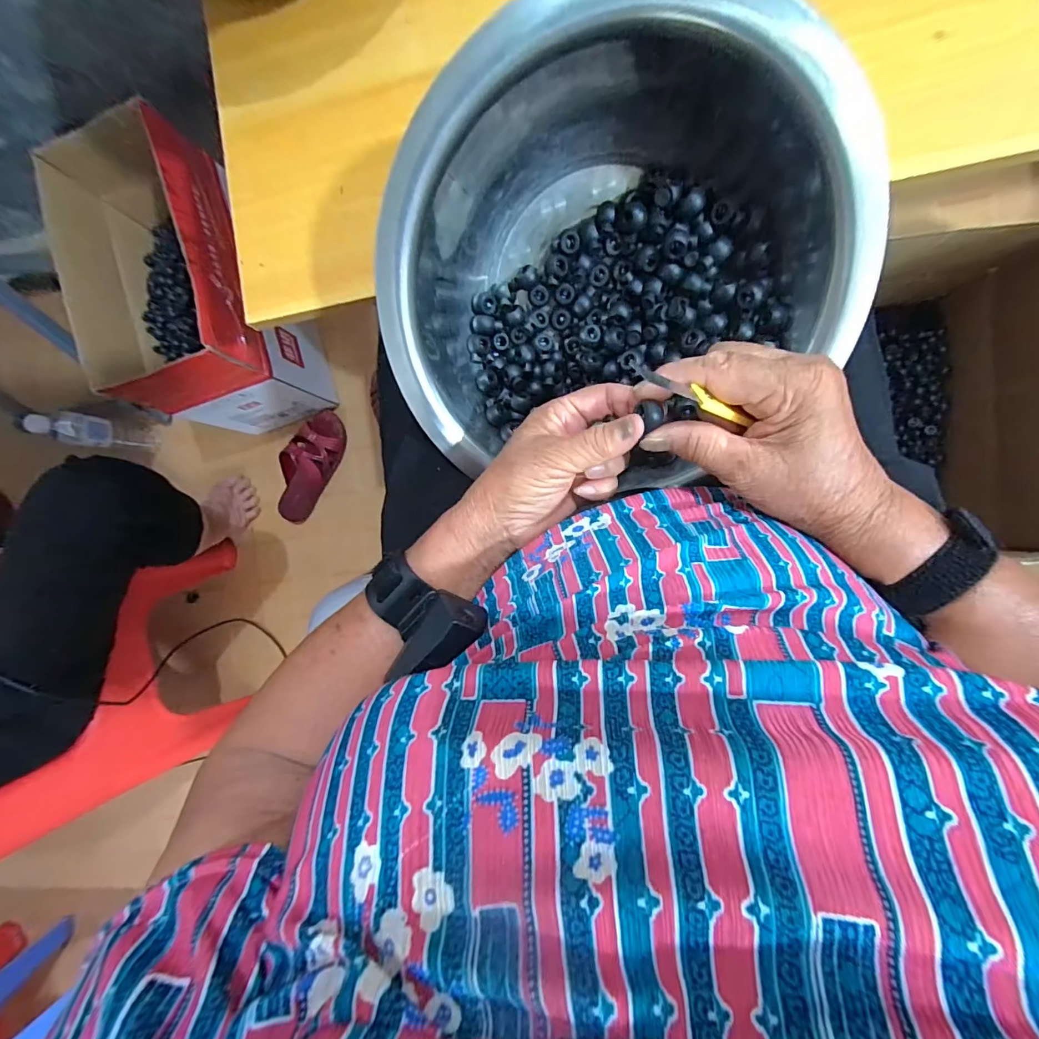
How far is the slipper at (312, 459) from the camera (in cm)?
90.9
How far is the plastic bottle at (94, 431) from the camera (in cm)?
89.6
